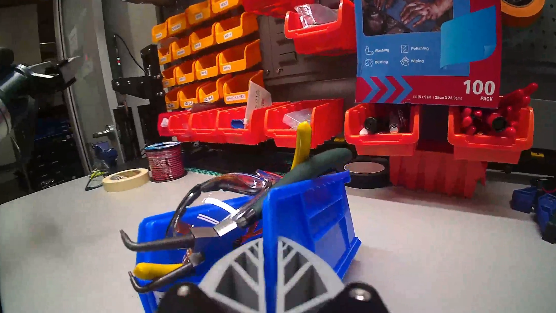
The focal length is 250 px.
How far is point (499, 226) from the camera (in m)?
0.278
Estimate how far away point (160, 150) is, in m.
0.593
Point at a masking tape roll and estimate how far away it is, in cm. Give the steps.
Pixel: (126, 180)
Edges: (103, 185), (148, 175)
Size in pixels = sqrt((148 - 103)^2 + (185 - 175)^2) = 46 px
Physical size ≈ 11.0 cm
Depth = focal length * physical size / size in pixels = 250 * 11.0 / 46 = 59.8 cm
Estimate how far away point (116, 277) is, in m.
0.270
